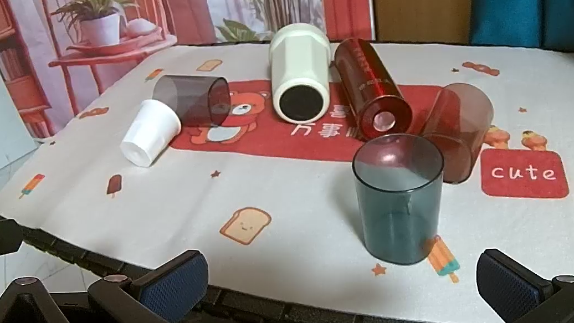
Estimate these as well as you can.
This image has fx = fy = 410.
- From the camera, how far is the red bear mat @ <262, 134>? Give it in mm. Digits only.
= 512
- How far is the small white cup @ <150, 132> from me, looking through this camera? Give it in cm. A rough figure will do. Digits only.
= 46
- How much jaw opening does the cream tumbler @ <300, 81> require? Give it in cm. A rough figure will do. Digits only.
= 8
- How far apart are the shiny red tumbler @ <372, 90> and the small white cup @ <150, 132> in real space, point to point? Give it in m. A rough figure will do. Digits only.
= 0.27
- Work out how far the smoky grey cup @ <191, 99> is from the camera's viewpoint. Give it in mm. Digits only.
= 500
